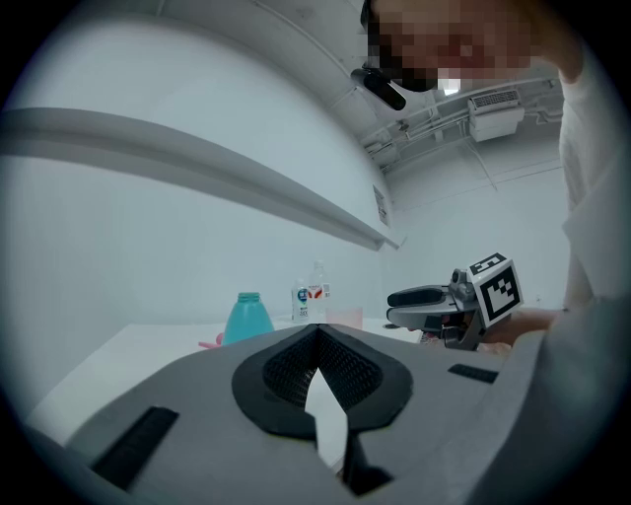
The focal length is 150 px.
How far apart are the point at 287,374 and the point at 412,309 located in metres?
0.187

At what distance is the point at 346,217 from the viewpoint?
1.293 metres

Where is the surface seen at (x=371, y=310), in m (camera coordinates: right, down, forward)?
(0.621, 0.651, 1.536)

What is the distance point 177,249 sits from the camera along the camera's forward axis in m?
0.481

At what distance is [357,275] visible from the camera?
143.3 centimetres

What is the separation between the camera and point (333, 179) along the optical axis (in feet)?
3.742

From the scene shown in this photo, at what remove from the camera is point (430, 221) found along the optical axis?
81.95 inches

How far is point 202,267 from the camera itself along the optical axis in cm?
54.3

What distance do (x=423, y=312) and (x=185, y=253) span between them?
2.497ft

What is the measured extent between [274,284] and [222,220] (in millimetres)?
424

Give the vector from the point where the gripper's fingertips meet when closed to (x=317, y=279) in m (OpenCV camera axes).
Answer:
(0.000, 0.036, 0.360)

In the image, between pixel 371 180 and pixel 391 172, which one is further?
pixel 391 172

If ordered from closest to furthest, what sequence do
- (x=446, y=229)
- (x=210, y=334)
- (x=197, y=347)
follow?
(x=197, y=347) → (x=210, y=334) → (x=446, y=229)

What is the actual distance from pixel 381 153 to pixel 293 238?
2474mm

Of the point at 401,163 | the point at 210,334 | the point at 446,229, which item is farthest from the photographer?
the point at 401,163

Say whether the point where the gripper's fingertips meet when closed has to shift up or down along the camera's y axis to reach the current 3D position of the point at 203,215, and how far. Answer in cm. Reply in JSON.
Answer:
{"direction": "up", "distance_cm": 22.0}

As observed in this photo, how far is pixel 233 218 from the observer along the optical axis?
68.1cm

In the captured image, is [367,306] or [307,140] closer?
[307,140]

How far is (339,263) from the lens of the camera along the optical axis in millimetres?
1249

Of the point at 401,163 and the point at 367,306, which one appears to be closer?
the point at 367,306

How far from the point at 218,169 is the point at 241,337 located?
849mm

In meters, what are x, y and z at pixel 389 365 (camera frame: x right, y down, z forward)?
(0.031, 0.048, 0.050)

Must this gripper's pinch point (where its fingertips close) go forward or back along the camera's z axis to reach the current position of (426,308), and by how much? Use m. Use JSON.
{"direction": "forward", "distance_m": 0.056}

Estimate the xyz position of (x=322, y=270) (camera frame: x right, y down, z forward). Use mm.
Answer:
(25, 64, 494)

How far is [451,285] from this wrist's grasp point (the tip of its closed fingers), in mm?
232

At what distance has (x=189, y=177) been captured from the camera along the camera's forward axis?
53.9cm

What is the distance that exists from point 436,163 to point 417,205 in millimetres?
931
